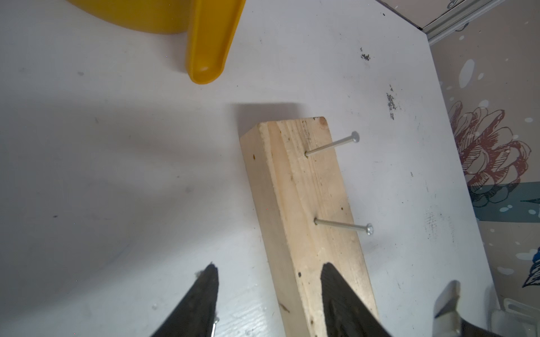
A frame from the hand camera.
The left/right displacement of the wooden block at (297,184) relative to the tool tip is 2.3 cm right.
The camera is separated from the wooden block at (297,184) by 15.4 cm.
